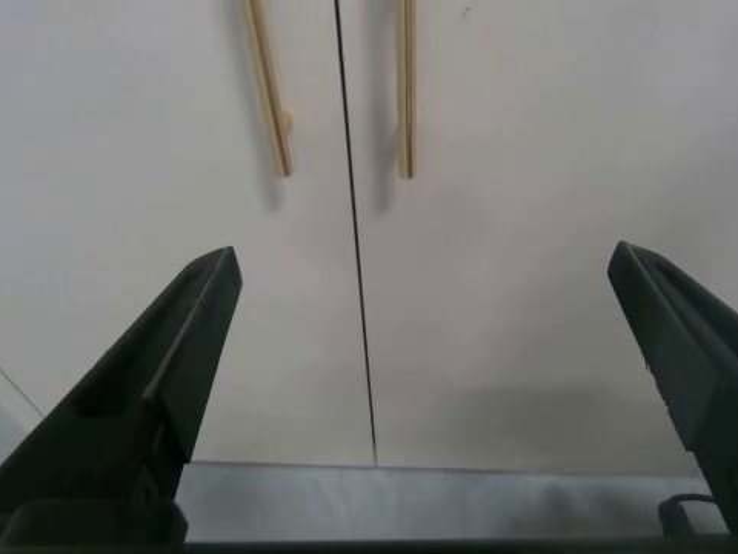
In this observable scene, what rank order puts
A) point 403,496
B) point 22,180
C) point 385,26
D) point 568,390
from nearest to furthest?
1. point 385,26
2. point 22,180
3. point 568,390
4. point 403,496

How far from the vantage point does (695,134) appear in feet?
0.990

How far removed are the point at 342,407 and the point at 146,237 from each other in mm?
274

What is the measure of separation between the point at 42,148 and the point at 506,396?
0.457 meters

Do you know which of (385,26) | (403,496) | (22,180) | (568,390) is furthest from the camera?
(403,496)

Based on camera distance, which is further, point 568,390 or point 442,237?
point 568,390

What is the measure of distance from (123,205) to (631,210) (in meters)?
0.359

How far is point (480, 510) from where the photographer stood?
0.736 metres

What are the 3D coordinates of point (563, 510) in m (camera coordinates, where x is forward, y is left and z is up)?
(0.733, -0.298, -0.355)

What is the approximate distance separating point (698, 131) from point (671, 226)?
0.254 ft

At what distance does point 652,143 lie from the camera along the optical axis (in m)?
0.308

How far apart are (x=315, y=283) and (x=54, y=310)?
0.230 metres

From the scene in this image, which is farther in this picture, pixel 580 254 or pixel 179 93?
pixel 580 254

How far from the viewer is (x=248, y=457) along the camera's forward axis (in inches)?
24.83

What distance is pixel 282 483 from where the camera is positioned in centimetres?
78.6

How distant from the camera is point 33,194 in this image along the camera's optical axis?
35.0cm

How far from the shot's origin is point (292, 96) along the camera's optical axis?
29.6 centimetres

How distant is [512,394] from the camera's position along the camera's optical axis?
517 millimetres

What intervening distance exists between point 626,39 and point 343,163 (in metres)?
0.178

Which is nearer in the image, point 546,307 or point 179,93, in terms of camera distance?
point 179,93

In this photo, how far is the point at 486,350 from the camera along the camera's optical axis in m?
0.462

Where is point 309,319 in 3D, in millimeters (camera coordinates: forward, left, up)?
(437, 50, -37)

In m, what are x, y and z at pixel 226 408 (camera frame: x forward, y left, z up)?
(0.546, 0.154, -0.143)
